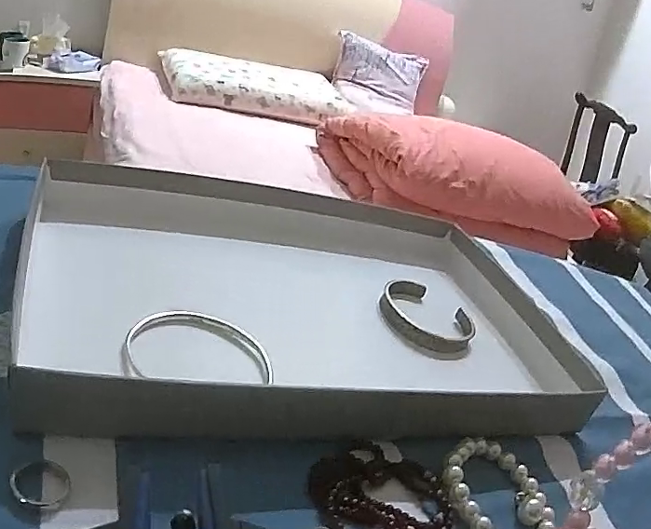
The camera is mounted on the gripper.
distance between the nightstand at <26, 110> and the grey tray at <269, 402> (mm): 1874
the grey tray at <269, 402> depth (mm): 217
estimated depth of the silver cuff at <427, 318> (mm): 383
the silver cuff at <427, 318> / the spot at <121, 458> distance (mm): 239
